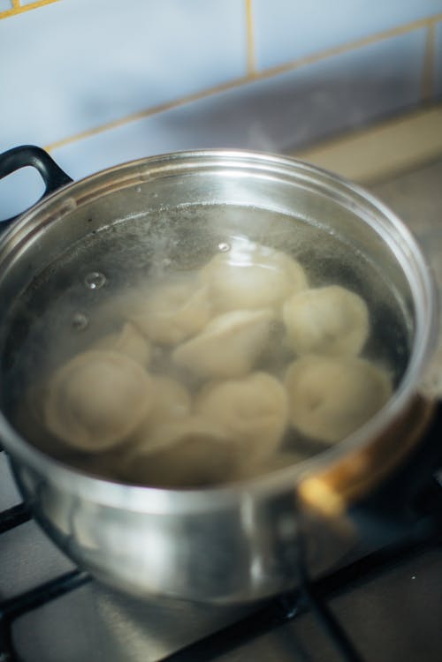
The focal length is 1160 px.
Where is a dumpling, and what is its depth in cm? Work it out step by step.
Position in the image: (183, 456)
Edges: (124, 466), (235, 447)
Size in the image = sqrt((235 - 124)^2 + (466 - 447)^2) = 113 px
Real size: about 4.6 cm
Distance = focal length * real size / size in the image = 1160 * 4.6 / 113 = 47.2 cm
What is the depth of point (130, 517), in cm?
41.8
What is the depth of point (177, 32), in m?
0.579
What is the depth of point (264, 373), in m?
0.507
